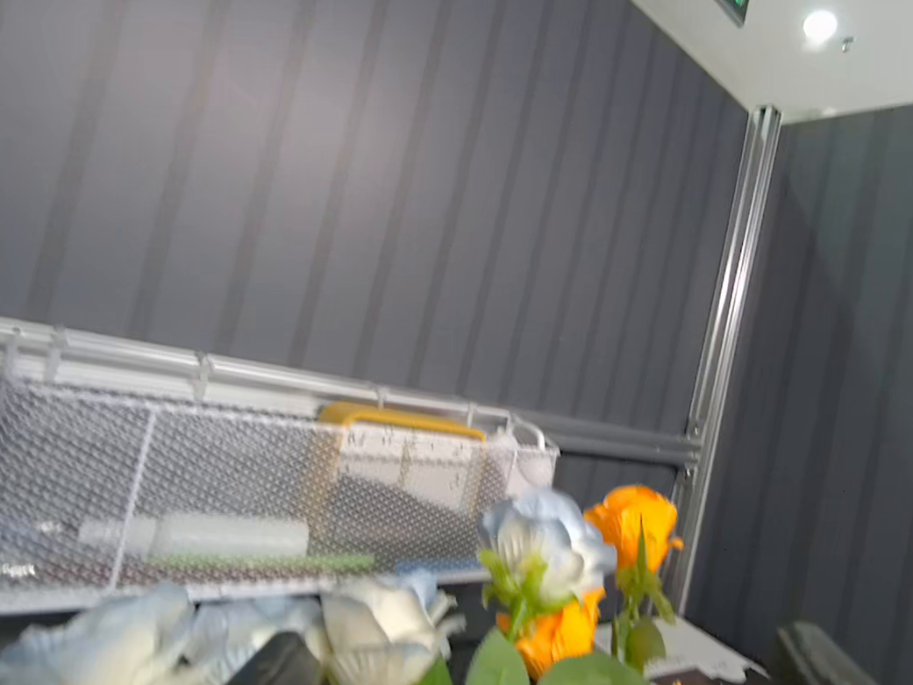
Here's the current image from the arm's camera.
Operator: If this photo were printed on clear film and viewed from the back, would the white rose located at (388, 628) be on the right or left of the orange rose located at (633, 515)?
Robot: right
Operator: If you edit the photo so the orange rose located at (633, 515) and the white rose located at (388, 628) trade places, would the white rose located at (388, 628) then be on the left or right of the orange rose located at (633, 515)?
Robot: right
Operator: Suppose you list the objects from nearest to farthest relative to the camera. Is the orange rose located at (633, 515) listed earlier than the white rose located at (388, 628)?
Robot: no
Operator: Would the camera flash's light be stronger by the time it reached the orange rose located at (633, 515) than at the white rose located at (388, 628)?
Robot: no
